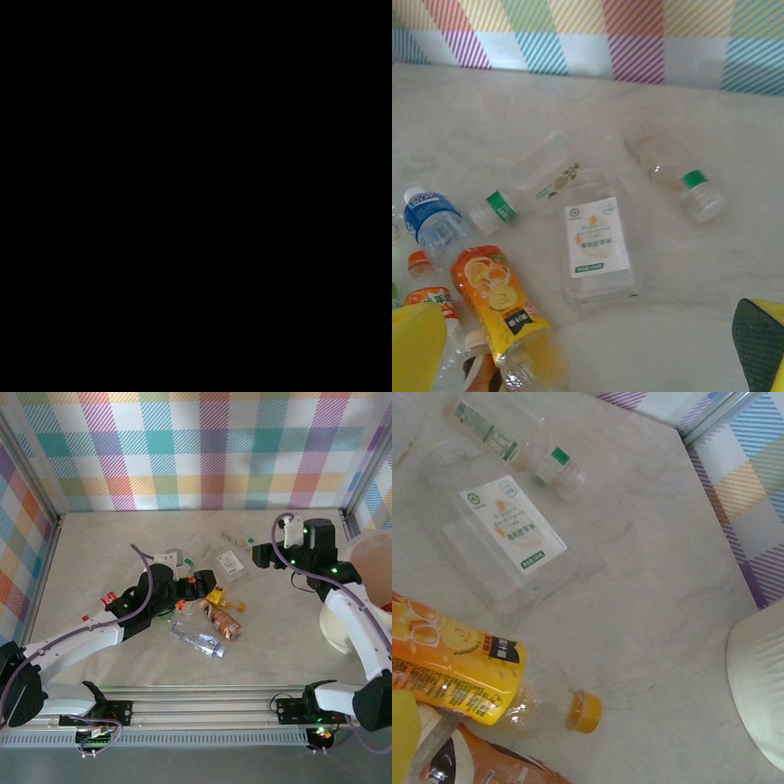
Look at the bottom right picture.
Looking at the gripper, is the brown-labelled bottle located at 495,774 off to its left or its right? left
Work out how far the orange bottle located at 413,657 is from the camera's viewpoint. 22.5 cm
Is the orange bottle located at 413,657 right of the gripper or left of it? left
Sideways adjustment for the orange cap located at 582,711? 1.9 cm left
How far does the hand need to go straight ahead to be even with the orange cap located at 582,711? 14.6 cm
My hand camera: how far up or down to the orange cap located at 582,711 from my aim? 15.6 cm down
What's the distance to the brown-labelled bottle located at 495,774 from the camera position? 23.5 cm
